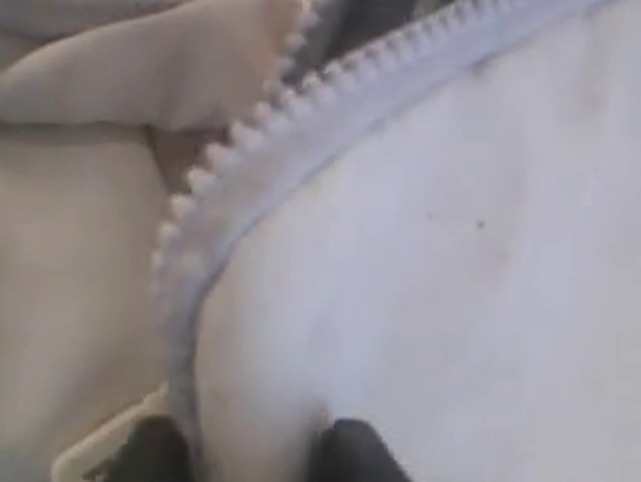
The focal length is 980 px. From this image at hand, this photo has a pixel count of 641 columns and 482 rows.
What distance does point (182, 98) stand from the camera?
0.197 meters

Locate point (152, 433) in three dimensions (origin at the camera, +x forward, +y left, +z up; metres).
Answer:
(0.111, 0.019, -0.022)

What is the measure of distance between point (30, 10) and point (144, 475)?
0.115m

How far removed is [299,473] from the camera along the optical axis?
11.5 centimetres

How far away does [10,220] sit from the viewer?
7.42 inches

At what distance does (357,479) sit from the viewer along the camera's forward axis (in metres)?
0.100

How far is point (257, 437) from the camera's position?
0.375ft

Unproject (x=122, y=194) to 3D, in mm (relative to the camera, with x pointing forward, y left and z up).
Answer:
(197, 40, 10)

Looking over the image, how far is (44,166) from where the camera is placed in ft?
0.641

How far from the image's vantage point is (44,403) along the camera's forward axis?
0.569 feet

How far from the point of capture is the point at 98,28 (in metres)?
0.187

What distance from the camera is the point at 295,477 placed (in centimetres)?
11.5

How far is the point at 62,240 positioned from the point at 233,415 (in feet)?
0.285

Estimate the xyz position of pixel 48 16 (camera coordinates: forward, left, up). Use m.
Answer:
(0.187, 0.052, 0.043)
